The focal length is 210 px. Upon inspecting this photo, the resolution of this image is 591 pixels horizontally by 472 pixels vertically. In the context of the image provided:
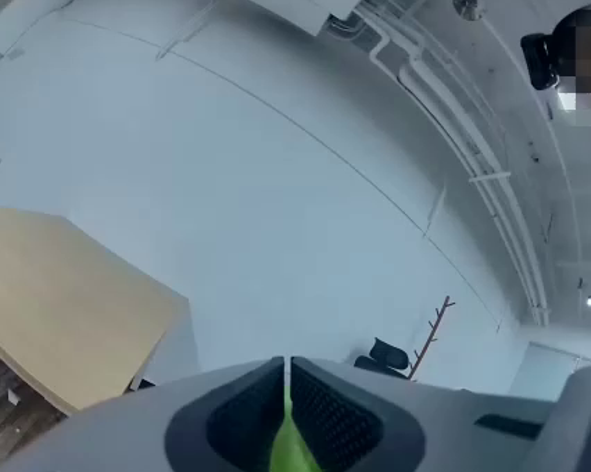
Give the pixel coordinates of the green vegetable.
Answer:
[296,467]

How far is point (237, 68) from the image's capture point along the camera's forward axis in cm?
129.4

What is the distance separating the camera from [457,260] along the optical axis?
182.6 centimetres

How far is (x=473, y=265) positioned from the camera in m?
1.928

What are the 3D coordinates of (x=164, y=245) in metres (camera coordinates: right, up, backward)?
(-0.776, -0.044, -1.110)

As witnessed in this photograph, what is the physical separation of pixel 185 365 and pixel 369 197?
1716 mm

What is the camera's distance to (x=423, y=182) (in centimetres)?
171.7

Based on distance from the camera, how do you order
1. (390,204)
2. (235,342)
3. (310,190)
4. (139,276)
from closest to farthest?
(139,276)
(235,342)
(310,190)
(390,204)

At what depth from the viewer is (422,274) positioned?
1660mm

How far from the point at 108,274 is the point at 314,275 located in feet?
3.803

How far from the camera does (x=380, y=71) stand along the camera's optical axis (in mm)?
1679

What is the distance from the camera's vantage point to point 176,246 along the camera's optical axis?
1.132 m

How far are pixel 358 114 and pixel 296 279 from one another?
1.381 meters

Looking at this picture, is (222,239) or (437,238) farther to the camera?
(437,238)

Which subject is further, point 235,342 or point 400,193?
point 400,193

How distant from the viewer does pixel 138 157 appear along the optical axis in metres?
1.083

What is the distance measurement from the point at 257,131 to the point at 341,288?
1213 mm

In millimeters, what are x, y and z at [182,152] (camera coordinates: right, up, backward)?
(-696, 536, -1168)
